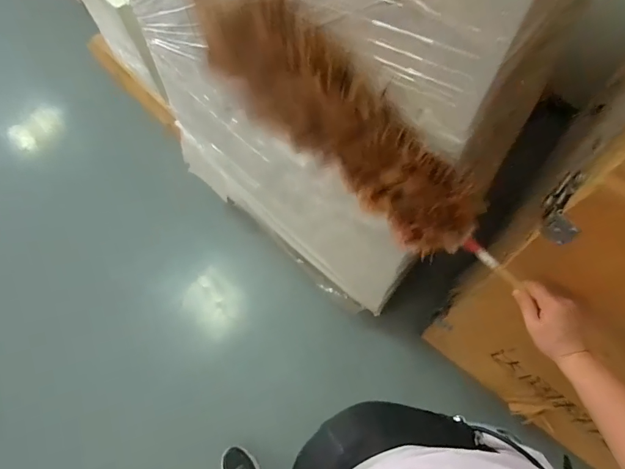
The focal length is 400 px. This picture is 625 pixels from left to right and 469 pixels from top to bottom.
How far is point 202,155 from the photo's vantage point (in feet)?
4.134

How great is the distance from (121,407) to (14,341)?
480 mm

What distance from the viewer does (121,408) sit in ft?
5.483

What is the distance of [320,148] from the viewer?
0.569 meters

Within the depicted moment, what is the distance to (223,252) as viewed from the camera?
7.349ft

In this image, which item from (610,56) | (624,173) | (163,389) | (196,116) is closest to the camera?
(624,173)

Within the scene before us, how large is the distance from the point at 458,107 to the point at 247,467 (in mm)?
1112

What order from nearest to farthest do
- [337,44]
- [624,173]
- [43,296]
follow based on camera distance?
[624,173]
[337,44]
[43,296]

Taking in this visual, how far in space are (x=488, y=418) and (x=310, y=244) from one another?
2.312 ft

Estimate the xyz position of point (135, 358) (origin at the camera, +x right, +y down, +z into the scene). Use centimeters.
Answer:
(-74.8, 52.7, 178.4)

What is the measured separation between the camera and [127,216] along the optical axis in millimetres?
1942

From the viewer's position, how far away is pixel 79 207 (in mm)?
1762

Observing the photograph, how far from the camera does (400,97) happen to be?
1.727ft

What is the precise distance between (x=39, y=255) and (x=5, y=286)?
6.65 inches

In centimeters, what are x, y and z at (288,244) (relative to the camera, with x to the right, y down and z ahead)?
(-6.9, 3.1, 122.1)

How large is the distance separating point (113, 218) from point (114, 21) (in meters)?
0.867

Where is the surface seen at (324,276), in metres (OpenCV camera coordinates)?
(0.037, 0.125, 1.198)

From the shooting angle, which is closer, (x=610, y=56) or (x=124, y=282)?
(x=610, y=56)

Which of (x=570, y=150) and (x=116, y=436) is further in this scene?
(x=116, y=436)

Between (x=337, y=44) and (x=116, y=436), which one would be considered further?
(x=116, y=436)

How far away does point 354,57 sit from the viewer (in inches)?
20.75

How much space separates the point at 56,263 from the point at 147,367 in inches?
22.35

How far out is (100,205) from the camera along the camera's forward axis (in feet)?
6.043
